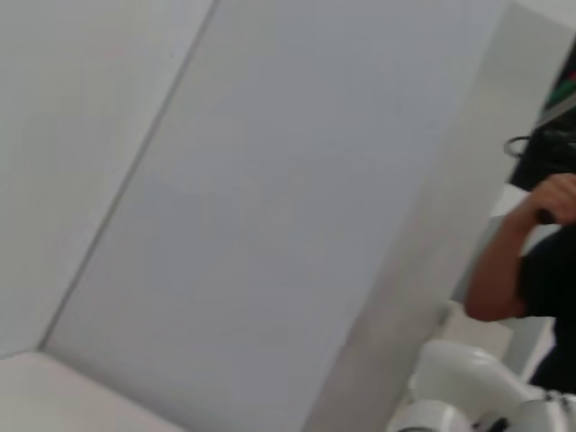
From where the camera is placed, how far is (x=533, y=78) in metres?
1.670

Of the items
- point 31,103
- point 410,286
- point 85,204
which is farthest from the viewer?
point 410,286

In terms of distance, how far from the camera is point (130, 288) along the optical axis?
791mm

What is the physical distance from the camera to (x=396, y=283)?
1.626 metres

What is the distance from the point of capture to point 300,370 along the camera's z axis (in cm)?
78.7

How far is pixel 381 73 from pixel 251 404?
0.512 m

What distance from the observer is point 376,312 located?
1600 millimetres

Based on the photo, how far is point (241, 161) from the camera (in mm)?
794

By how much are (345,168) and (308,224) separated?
0.097 metres

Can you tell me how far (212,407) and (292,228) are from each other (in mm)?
279

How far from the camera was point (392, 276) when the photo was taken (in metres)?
1.625

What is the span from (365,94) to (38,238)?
0.479 metres

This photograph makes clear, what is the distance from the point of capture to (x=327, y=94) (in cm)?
79.7

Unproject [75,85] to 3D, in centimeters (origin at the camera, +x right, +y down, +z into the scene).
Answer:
(-21.0, -13.5, 56.3)

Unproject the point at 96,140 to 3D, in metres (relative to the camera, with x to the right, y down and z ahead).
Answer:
(-0.222, -0.094, 0.663)

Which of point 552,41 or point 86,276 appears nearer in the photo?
point 86,276

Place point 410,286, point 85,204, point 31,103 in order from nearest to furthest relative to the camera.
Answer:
point 31,103 < point 85,204 < point 410,286

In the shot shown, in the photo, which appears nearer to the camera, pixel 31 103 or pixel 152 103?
pixel 31 103

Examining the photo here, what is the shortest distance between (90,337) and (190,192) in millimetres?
252

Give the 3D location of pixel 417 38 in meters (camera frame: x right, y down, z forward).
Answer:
(0.196, -0.263, 0.802)

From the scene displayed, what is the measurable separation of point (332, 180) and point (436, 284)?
38.01 inches

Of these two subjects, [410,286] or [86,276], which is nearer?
[86,276]

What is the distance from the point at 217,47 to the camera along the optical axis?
797 millimetres
